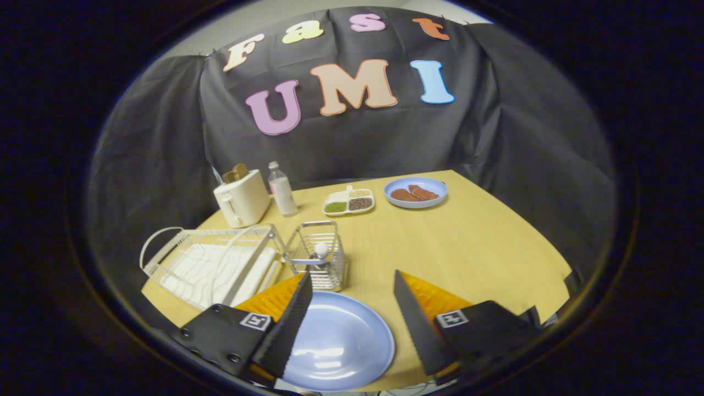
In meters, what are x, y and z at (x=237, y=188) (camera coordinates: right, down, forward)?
(-0.353, -0.058, 0.454)

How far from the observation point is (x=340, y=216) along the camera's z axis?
0.494 m

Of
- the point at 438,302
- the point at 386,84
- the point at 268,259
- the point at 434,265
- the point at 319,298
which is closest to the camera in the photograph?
the point at 438,302

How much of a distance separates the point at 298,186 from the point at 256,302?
81.4 centimetres

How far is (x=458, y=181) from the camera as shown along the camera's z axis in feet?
1.933

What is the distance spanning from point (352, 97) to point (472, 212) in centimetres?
66.9

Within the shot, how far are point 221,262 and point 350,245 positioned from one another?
333 mm

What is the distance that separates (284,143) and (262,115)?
0.694 feet

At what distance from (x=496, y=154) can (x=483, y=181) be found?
180mm

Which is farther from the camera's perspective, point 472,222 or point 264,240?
point 472,222

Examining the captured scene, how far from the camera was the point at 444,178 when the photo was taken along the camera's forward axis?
632mm

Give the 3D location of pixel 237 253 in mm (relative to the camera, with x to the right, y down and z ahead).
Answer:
(-297, 139, 368)

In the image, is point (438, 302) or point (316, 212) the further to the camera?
point (316, 212)

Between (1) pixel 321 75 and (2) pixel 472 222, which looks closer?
(2) pixel 472 222

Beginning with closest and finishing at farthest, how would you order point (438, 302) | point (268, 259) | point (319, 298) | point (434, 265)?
1. point (438, 302)
2. point (319, 298)
3. point (434, 265)
4. point (268, 259)

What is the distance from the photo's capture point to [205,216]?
737mm

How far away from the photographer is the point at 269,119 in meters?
0.683

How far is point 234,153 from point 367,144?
0.697 meters

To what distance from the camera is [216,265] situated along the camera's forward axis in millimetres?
324

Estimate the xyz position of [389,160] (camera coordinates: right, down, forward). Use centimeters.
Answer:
(14.8, -22.4, 76.1)

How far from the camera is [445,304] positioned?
0.265ft

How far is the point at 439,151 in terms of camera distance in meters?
0.715

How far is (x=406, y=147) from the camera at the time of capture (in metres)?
0.723
